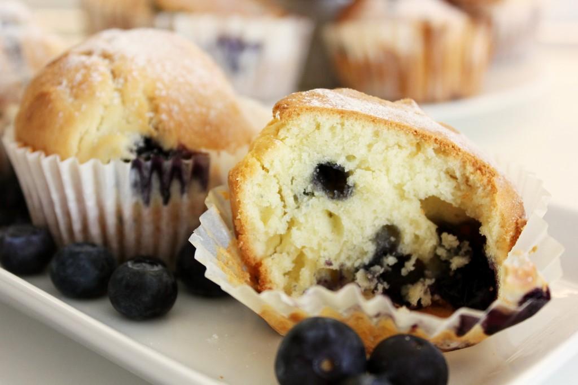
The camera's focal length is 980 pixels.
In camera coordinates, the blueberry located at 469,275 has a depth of 20.0 centimeters.
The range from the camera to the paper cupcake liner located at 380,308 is 18.0 centimeters.
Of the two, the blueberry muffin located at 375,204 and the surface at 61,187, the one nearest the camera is the blueberry muffin located at 375,204.
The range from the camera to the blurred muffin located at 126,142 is 22.6 centimeters.
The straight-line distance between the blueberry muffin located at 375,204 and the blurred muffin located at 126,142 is 6.2 centimeters.
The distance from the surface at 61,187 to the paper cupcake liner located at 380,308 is 8.8 centimeters.
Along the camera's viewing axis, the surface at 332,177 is 20.0 centimeters out.
